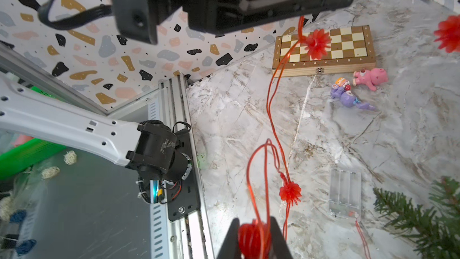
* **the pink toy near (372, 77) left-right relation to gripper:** right
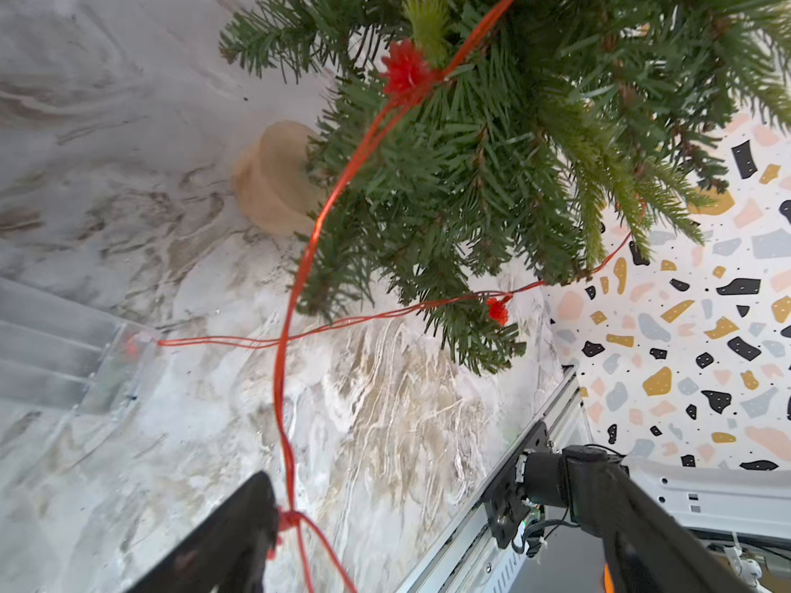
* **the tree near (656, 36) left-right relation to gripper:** right
